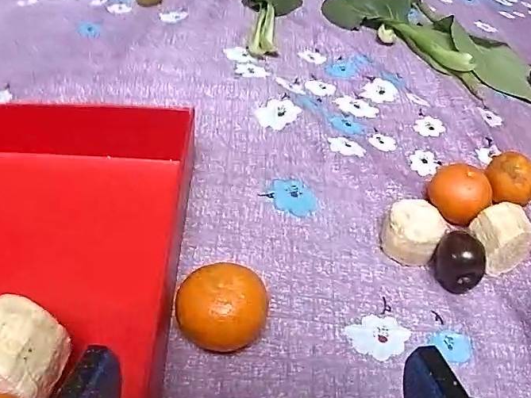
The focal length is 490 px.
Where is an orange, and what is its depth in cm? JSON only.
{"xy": [223, 300], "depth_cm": 17.2}
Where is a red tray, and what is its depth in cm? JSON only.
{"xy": [59, 207], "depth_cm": 22.6}
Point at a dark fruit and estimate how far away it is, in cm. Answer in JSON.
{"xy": [461, 257], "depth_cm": 20.2}
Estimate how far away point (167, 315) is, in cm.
17.3
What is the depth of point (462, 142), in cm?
29.6
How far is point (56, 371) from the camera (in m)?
0.155
